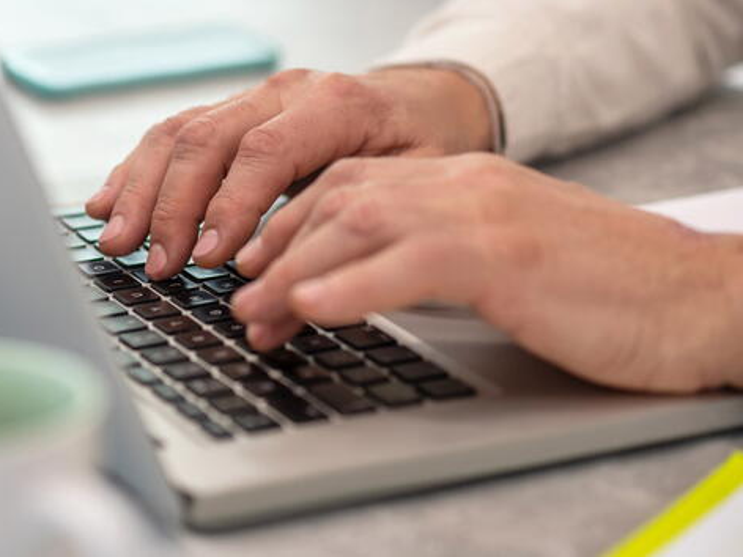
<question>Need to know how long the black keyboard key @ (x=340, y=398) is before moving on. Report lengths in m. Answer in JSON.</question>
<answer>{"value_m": 0.02}</answer>
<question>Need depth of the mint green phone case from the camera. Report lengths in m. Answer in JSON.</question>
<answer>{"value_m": 1.24}</answer>
